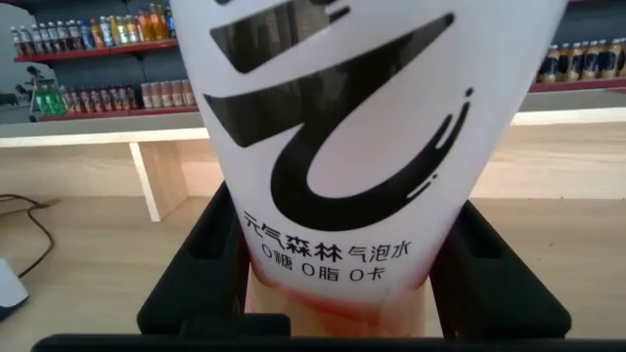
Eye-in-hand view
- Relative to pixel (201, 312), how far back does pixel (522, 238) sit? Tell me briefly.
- About 15.8 inches further away.
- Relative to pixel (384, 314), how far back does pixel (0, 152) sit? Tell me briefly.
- About 25.6 inches further away.
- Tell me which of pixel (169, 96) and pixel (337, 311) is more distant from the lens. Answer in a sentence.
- Pixel (169, 96) lies farther out.
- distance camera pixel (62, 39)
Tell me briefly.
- Roughly 82.1 inches.
